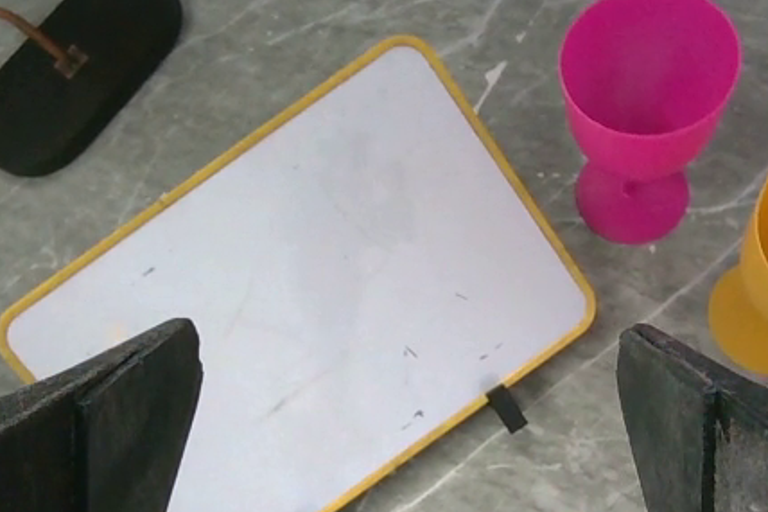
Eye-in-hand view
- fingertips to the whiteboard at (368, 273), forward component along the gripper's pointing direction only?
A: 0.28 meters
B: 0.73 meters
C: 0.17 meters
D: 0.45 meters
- C: 0.17 meters
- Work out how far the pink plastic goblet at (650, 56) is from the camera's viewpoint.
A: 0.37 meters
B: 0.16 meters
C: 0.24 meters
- A: 0.37 meters
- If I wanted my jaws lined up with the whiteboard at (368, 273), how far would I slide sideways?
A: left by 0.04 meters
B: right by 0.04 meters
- A: left by 0.04 meters
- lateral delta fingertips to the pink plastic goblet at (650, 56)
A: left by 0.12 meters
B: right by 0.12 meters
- B: right by 0.12 meters
